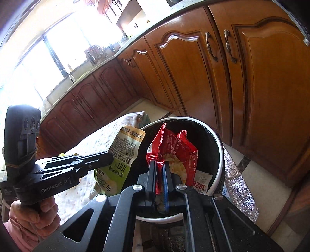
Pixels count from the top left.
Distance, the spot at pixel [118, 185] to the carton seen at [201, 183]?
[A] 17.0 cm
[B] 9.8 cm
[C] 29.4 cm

[A] 17.0 cm

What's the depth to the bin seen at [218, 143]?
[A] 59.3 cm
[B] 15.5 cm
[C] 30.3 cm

[B] 15.5 cm

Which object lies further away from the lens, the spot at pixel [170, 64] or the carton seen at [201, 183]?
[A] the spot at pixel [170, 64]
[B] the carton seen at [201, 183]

[A] the spot at pixel [170, 64]

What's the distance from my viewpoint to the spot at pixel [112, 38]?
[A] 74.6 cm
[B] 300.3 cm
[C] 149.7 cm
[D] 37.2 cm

[C] 149.7 cm

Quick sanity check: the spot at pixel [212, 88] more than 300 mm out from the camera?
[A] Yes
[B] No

[A] Yes

